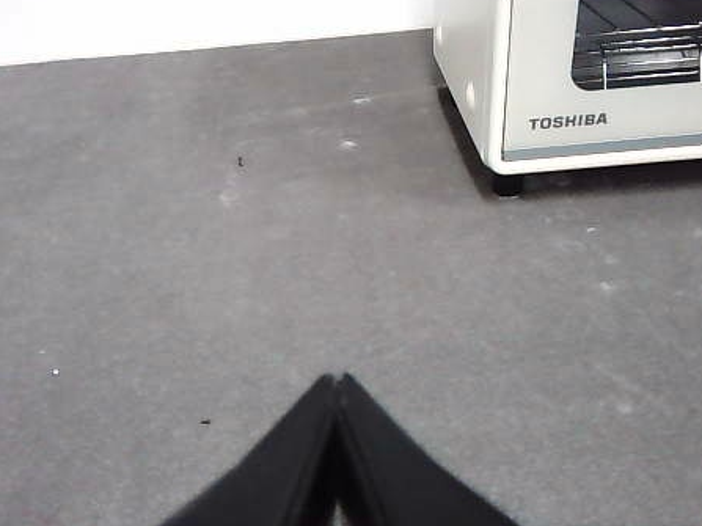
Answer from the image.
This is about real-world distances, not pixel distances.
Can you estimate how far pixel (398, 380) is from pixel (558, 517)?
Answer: About 3.4 inches
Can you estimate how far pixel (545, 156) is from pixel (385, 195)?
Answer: About 3.9 inches
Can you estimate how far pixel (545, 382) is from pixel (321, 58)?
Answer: About 17.8 inches
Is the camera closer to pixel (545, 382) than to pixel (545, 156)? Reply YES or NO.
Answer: YES
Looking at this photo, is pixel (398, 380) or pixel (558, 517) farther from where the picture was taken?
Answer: Pixel (398, 380)
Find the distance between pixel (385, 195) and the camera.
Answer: About 17.4 inches
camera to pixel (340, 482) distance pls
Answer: About 4.5 inches
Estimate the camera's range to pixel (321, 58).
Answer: About 26.2 inches
